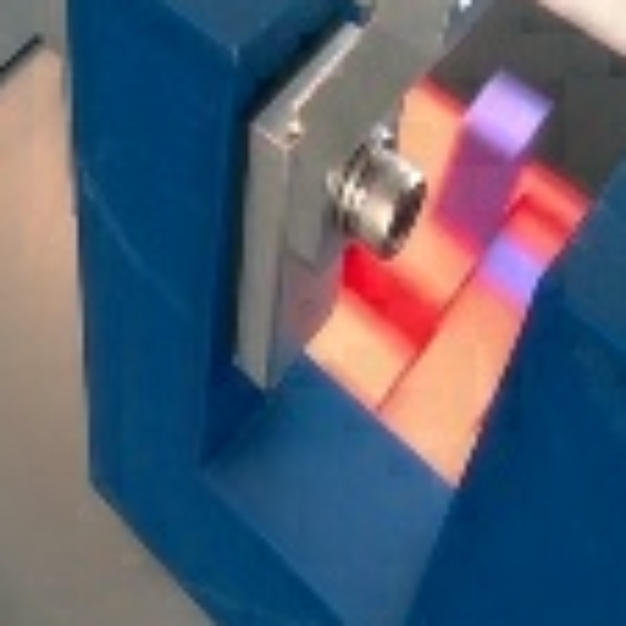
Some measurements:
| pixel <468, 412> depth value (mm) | 447 |
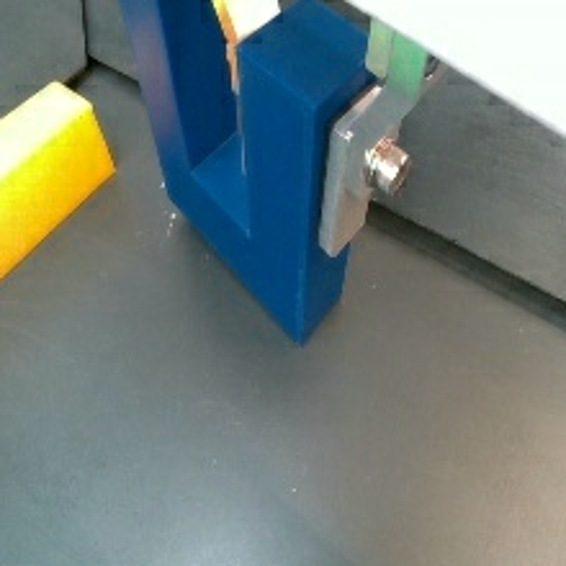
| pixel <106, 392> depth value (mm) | 177 |
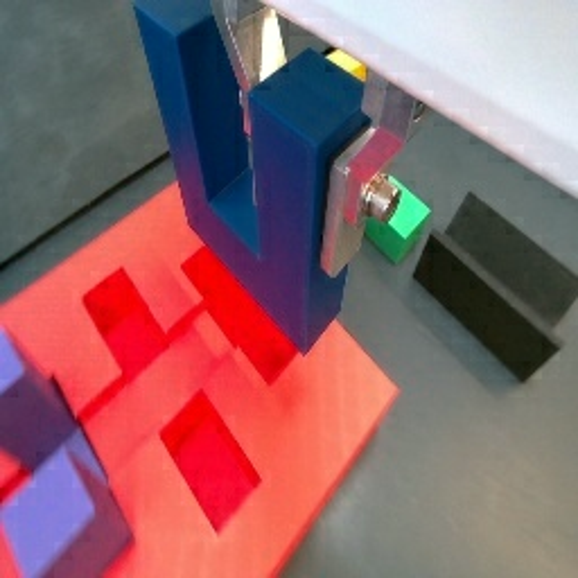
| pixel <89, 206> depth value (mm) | 375 |
